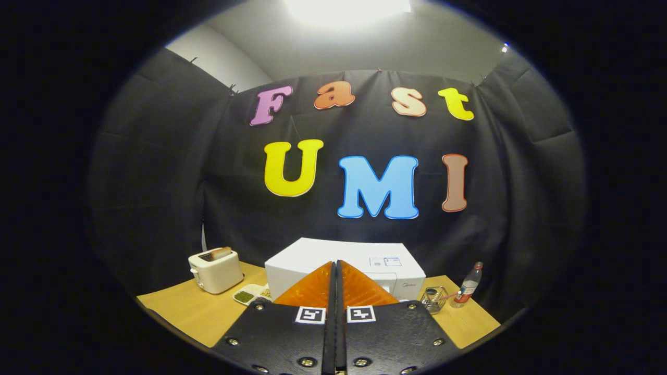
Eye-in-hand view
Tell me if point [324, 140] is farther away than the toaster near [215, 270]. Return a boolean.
True

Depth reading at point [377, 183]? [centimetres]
~68.4 centimeters.

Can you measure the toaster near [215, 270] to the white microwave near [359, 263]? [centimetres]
~49.8 centimeters.

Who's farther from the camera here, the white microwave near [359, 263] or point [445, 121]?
Point [445, 121].

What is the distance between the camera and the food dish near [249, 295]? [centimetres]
~44.8 centimeters.

